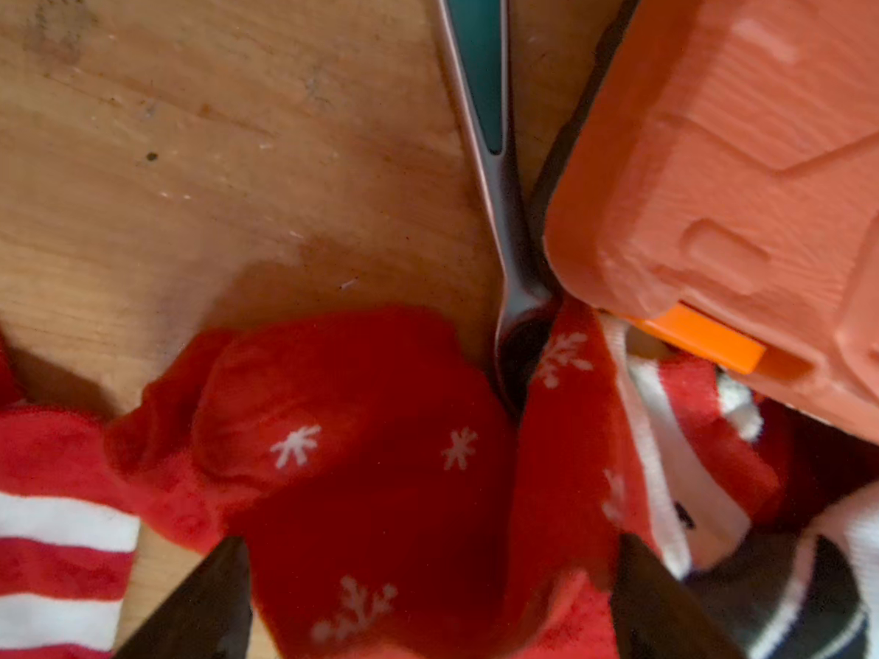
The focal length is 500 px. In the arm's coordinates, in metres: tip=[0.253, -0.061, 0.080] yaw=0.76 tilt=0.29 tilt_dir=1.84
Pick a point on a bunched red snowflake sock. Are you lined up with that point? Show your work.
Bunched red snowflake sock: pixel (360, 464)
Spot straight below the gripper: (417, 508)
Gap right in the image: about -0.012 m
Gap up in the image: about 0.007 m
Image right, in the arm's axes = (cos(yaw), sin(yaw)) = (cos(0.76), sin(0.76)) = (0.725, 0.689)
Image up, in the arm's axes = (-sin(yaw), cos(yaw)) = (-0.689, 0.725)
Move = gap right * image right + gap up * image up = -0.012 * (0.725, 0.689) + 0.007 * (-0.689, 0.725) = (-0.014, -0.003) m
Target = tip + move = (0.253, -0.061) + (-0.014, -0.003) = (0.239, -0.064) m
Length of the move = sqrt((-0.014)^2 + (-0.003)^2) = 0.014 m
Lined up (within 0.02 m)? 0.014 < 0.02, so yes
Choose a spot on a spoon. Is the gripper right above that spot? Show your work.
Spoon: pixel (469, 2)
Spot straight below the gripper: (417, 508)
Gap right in the image: about 0.018 m
Gap up in the image: about 0.106 m
Image right, in the arm's axes = (cos(yaw), sin(yaw)) = (cos(0.76), sin(0.76)) = (0.725, 0.689)
Image up, in the arm's axes = (-sin(yaw), cos(yaw)) = (-0.689, 0.725)
Move = gap right * image right + gap up * image up = 0.018 * (0.725, 0.689) + 0.106 * (-0.689, 0.725) = (-0.060, 0.089) m
Target = tip + move = (0.253, -0.061) + (-0.060, 0.089) = (0.193, 0.028) m
Length of the move = sqrt((-0.060)^2 + 0.089^2) = 0.107 m
Lined up (within 0.02 m)? 0.107 >= 0.02, so no
